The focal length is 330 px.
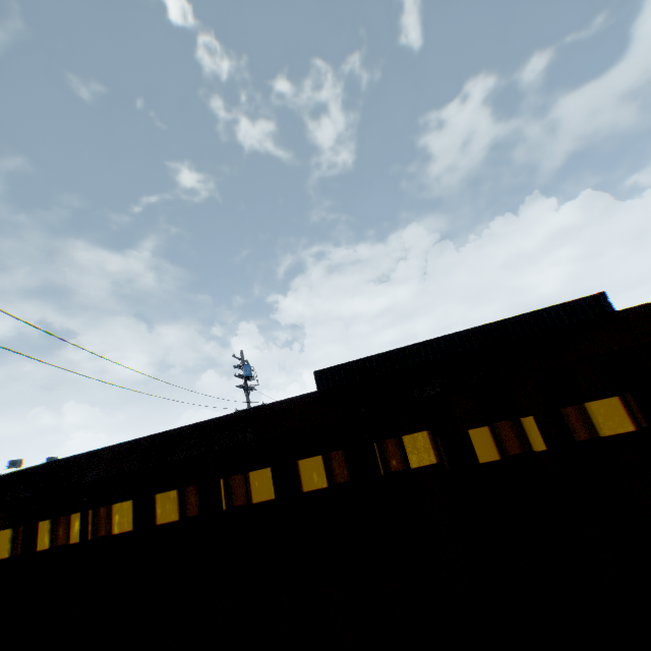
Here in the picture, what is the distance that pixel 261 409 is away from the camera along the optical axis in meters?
1.91

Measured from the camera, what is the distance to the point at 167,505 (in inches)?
74.4

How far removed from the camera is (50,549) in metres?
1.98

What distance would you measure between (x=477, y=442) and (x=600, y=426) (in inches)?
21.7

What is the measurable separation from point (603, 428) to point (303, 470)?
1.47 metres

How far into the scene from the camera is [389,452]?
67.7 inches

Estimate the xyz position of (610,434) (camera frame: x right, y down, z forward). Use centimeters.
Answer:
(132, 51, 150)

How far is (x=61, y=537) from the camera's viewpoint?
2004 mm

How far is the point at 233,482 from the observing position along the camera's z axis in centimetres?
186

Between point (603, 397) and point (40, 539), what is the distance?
3273mm

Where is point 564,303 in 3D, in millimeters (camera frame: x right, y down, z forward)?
(9647, -884, 13164)

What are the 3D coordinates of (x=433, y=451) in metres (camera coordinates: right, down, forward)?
(0.55, 0.64, 1.65)

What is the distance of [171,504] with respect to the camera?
6.19 ft

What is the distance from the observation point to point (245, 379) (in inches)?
820

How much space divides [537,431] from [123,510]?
2336mm

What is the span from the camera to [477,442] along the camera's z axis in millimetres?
1617
